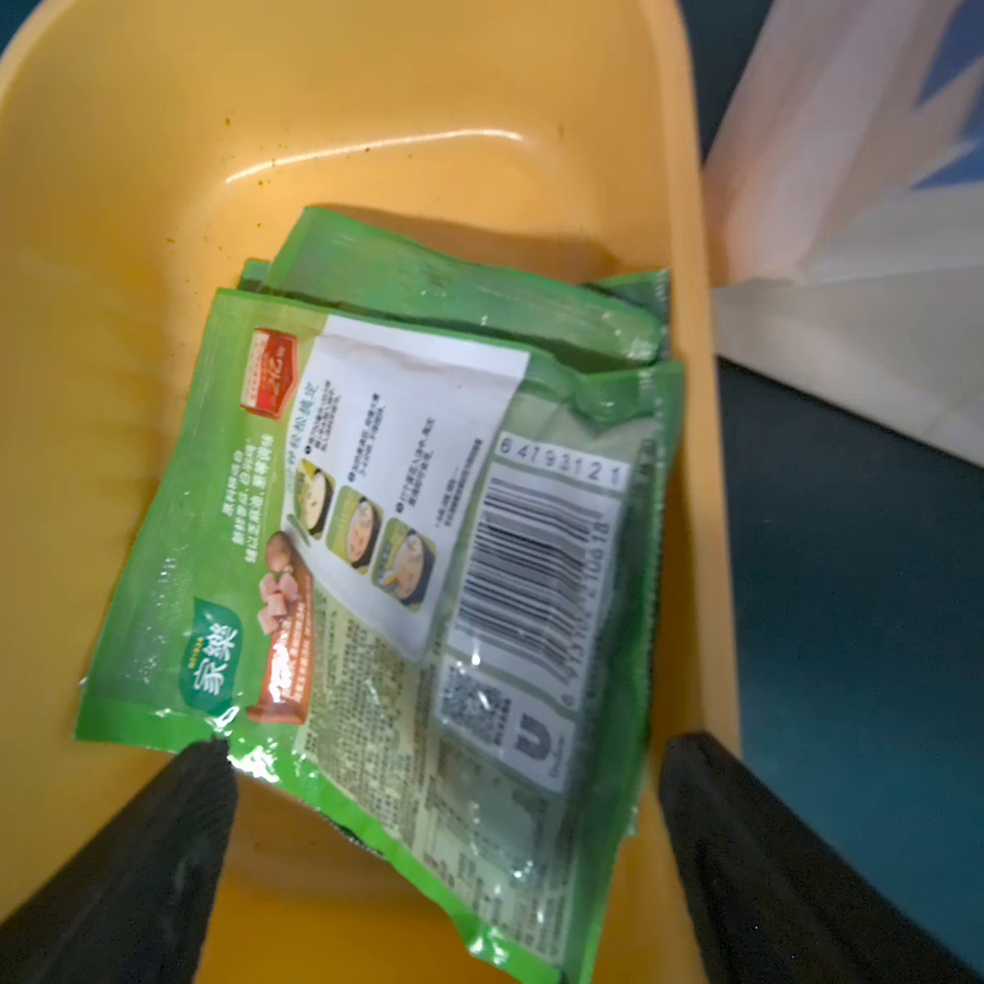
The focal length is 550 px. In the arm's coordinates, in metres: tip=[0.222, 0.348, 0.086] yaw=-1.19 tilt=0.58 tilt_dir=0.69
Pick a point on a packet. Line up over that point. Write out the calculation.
Packet: at (384, 603)
Spot straight below the gripper: (458, 739)
Offset right in the image ≈ -0.019 m
Offset up in the image ≈ 0.025 m
Image right, in the arm's axes = (cos(yaw), sin(yaw)) = (cos(-1.19), sin(-1.19)) = (0.372, -0.928)
Image up, in the arm's axes = (-sin(yaw), cos(yaw)) = (0.928, 0.372)
Move = offset right × image right + offset up × image up = -0.019 × (0.372, -0.928) + 0.025 × (0.928, 0.372) = (0.016, 0.027) m
New position = tip + move = (0.222, 0.348) + (0.016, 0.027) = (0.238, 0.375) m
Length of the move = √(0.016² + 0.027²) = 0.031 m
Lined up already (within 0.02 m)? 0.031 ≥ 0.02, so no
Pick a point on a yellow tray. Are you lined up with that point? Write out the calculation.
Yellow tray: at (494, 125)
Spot straight below the gripper: (458, 739)
Offset right in the image ≈ 0.004 m
Offset up in the image ≈ 0.158 m
Image right, in the arm's axes = (cos(yaw), sin(yaw)) = (cos(-1.19), sin(-1.19)) = (0.372, -0.928)
Image up, in the arm's axes = (-sin(yaw), cos(yaw)) = (0.928, 0.372)
Move = offset right × image right + offset up × image up = 0.004 × (0.372, -0.928) + 0.158 × (0.928, 0.372) = (0.148, 0.055) m
New position = tip + move = (0.222, 0.348) + (0.148, 0.055) = (0.370, 0.403) m
Length of the move = √(0.148² + 0.055²) = 0.158 m
Lined up (within 0.02 m)? 0.158 ≥ 0.02, so no
